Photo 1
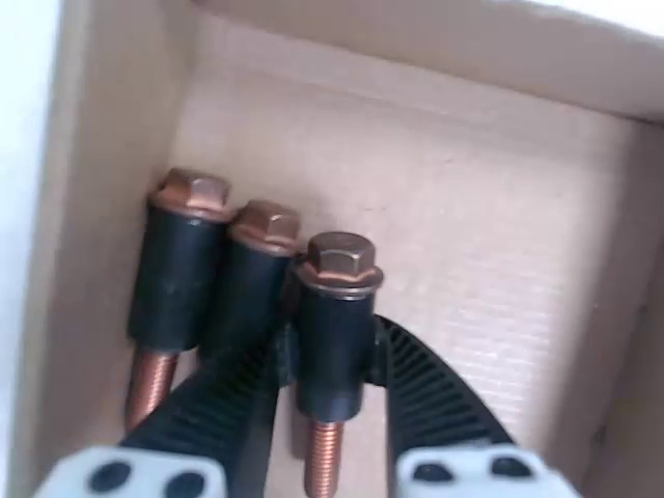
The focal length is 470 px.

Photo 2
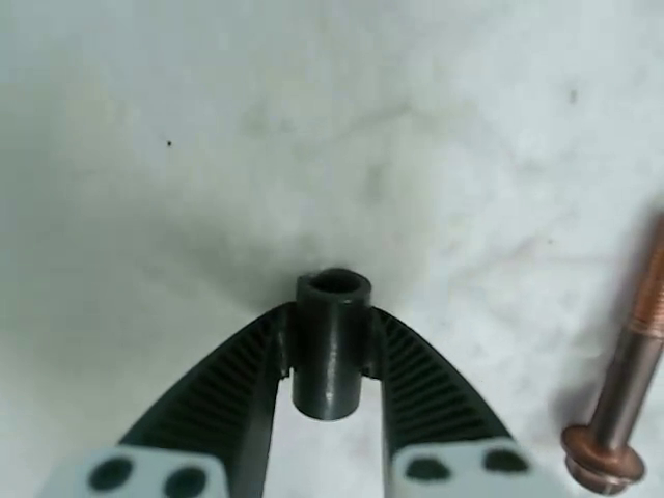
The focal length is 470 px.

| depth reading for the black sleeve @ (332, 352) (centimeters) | 11 |
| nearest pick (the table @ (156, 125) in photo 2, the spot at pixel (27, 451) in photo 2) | table @ (156, 125) in photo 2 |
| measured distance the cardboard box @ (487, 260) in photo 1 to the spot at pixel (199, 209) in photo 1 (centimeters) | 8 |
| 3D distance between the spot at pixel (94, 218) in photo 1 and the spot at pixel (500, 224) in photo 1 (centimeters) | 10 |
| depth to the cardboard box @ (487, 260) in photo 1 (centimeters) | 13 |
